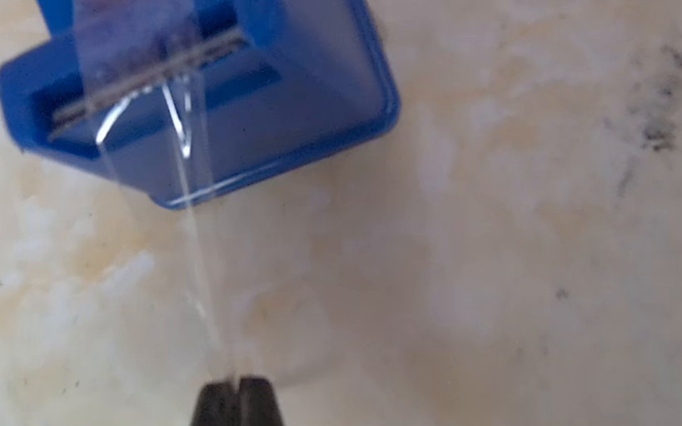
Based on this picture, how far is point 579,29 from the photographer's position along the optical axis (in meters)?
0.124

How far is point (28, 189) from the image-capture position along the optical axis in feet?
0.473

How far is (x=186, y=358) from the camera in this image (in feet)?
0.450

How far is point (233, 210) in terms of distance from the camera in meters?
0.135

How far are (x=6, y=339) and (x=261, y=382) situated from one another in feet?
0.301

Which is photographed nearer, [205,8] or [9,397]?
[205,8]

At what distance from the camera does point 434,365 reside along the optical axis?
12.9 cm

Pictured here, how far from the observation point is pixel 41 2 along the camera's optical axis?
88mm

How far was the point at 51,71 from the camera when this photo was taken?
6.9 cm

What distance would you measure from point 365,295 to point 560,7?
0.071 metres

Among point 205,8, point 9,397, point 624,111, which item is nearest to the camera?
point 205,8

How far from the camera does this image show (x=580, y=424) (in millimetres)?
125

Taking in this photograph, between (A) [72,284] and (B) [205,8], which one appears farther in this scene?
(A) [72,284]

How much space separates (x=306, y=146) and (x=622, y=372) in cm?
7.1

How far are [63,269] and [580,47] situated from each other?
133 mm

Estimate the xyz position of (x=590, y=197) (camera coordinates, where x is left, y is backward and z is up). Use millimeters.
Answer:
(-48, -124, 4)

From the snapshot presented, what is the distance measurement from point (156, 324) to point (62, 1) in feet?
0.258

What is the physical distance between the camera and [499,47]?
4.97 inches

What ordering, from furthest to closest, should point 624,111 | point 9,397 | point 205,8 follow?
point 9,397 → point 624,111 → point 205,8

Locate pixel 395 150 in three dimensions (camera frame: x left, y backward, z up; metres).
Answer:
(-0.011, -0.129, 0.014)

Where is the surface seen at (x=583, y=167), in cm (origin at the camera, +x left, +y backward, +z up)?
(-4.7, -12.4, 1.0)
